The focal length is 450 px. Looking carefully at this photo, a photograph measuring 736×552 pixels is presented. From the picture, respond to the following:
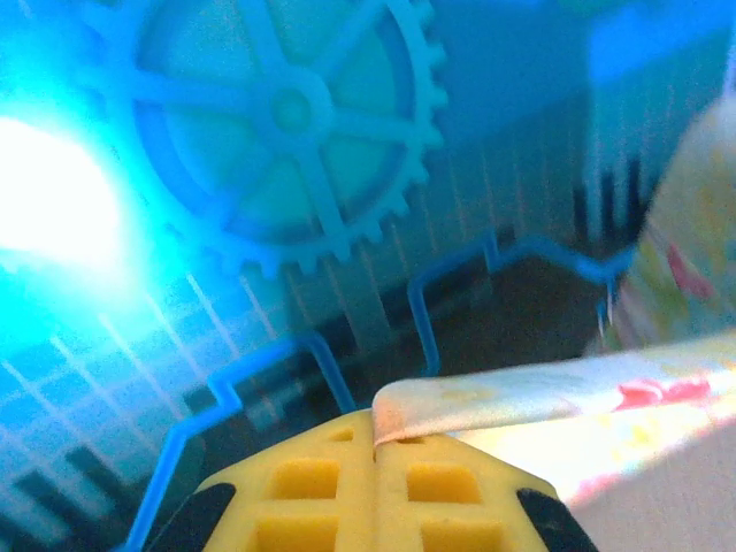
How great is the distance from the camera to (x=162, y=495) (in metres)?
0.453

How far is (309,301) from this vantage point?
1.423ft

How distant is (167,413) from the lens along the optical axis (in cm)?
41.7

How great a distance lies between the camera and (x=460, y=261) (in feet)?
1.615

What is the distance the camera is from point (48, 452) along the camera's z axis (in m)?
0.384

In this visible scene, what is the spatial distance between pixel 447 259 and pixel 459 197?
0.224 feet

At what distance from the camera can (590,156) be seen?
50.9 centimetres

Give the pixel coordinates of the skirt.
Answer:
(541,395)

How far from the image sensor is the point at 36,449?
379 millimetres

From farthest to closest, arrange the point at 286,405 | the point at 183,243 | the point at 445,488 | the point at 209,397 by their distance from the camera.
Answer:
1. the point at 286,405
2. the point at 209,397
3. the point at 183,243
4. the point at 445,488

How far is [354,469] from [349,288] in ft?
1.241

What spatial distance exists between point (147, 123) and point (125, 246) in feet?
0.312

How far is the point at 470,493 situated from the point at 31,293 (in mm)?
373

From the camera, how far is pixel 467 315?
0.530 meters

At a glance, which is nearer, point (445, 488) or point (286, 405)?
point (445, 488)

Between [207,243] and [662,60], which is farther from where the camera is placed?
[662,60]

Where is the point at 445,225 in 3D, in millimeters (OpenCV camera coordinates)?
(80, -51, 464)

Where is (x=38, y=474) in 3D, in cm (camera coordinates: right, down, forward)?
(-28.9, 17.5, 38.9)
